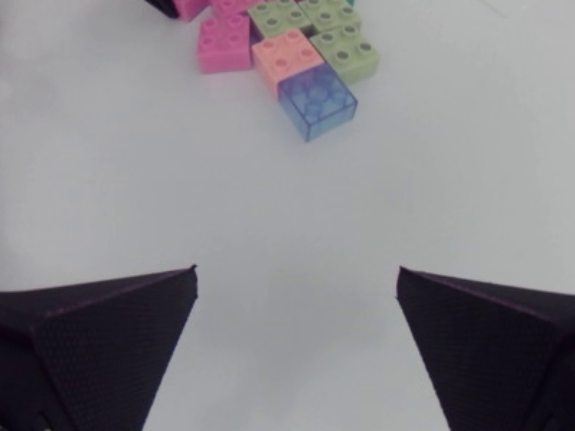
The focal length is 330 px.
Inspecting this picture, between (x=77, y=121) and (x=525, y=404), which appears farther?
(x=77, y=121)

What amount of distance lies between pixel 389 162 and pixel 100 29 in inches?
9.54

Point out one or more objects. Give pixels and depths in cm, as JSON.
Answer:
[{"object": "blue brick", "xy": [317, 101], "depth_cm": 16.2}]

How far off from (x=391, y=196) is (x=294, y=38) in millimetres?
106

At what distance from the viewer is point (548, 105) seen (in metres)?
0.184

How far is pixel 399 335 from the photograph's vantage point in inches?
6.03

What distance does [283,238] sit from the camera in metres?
0.165

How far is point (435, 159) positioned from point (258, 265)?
0.116 metres

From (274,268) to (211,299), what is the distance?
0.036 metres

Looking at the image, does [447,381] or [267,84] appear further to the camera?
[267,84]

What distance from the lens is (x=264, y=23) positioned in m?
0.173

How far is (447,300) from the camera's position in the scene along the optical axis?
2.85 inches

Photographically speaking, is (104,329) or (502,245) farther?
(502,245)

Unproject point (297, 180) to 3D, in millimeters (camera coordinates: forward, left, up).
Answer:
(172, -5, 18)

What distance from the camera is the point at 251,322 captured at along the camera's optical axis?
156 mm

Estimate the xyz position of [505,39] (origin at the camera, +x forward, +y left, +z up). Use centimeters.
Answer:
(19.8, -17.9, 14.3)

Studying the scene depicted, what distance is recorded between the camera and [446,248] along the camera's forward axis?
6.40 inches

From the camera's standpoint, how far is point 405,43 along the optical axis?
19.3 centimetres
